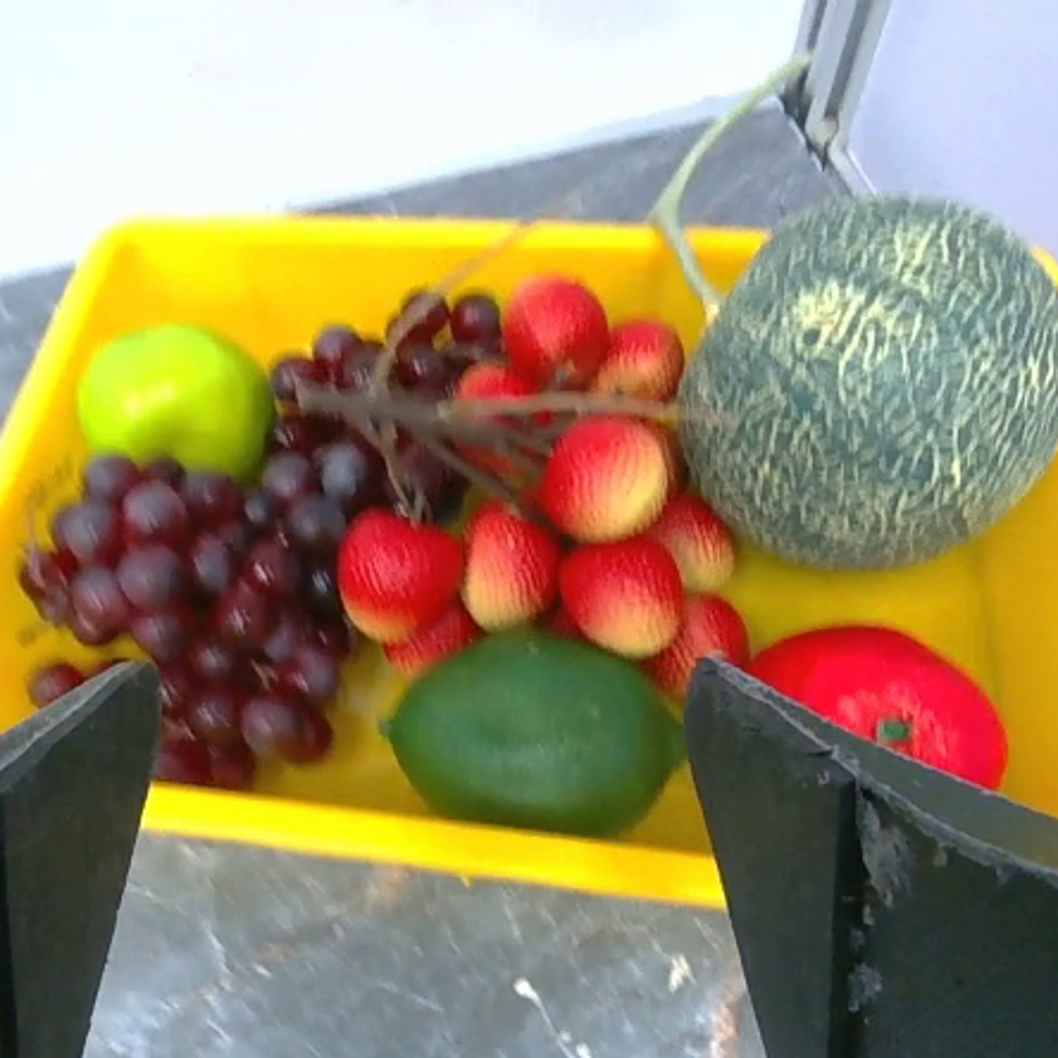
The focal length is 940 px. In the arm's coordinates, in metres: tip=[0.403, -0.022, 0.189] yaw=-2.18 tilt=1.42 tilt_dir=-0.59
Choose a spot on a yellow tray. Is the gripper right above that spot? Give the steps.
Yellow tray: at (1032, 606)
Going straight down, the gripper lands at: (466, 864)
Error right in the image ≈ 0.182 m
Error up in the image ≈ 0.080 m
Image right, in the arm's axes = (cos(yaw), sin(yaw)) = (cos(-2.18), sin(-2.18)) = (-0.572, -0.820)
Image up, in the arm's axes = (-sin(yaw), cos(yaw)) = (0.820, -0.572)
Move = error right × image right + error up × image up = 0.182 × (-0.572, -0.820) + 0.080 × (0.820, -0.572) = (-0.039, -0.195) m
Target = tip + move = (0.403, -0.022) + (-0.039, -0.195) = (0.364, -0.217) m
Length of the move = √((-0.039)² + (-0.195)²) = 0.199 m
Lined up (within 0.02 m)? 0.199 ≥ 0.02, so no
